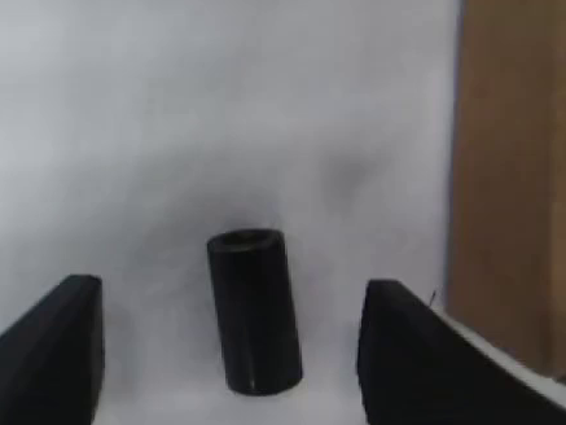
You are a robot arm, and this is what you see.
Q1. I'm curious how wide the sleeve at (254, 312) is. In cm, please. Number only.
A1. 1.9

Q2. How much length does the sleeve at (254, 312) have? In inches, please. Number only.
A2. 1.5

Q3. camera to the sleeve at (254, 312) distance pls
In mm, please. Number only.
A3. 147

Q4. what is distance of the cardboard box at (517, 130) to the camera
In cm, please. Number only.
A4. 13.5

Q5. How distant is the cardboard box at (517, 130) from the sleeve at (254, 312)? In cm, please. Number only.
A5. 7.0

